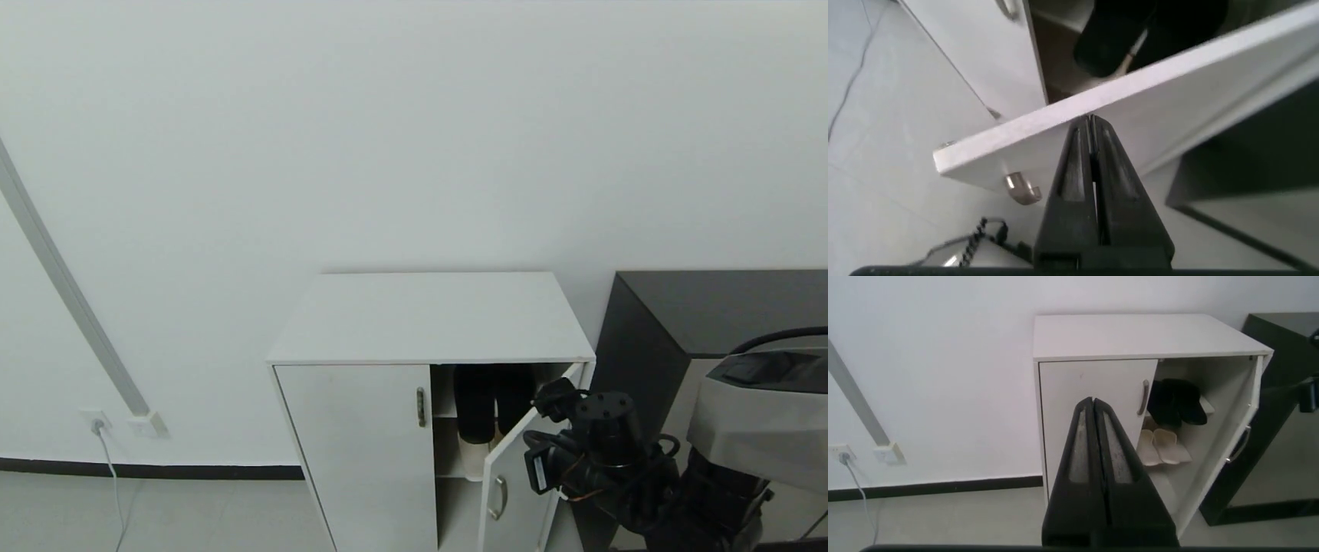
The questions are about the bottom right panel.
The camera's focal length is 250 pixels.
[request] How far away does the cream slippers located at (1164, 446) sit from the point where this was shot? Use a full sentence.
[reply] In this image, the depth of the cream slippers located at (1164, 446) is roughly 33.1 inches.
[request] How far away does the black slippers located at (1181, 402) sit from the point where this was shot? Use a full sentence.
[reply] In this image, the depth of the black slippers located at (1181, 402) is roughly 27.2 inches.
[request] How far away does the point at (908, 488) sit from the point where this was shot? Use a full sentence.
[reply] In this image, the depth of the point at (908, 488) is roughly 40.1 inches.
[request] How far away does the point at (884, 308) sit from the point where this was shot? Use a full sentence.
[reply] In this image, the depth of the point at (884, 308) is roughly 24.5 inches.
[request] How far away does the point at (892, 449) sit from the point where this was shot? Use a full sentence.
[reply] In this image, the depth of the point at (892, 449) is roughly 34.4 inches.
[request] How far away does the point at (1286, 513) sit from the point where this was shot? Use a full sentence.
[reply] In this image, the depth of the point at (1286, 513) is roughly 41.4 inches.
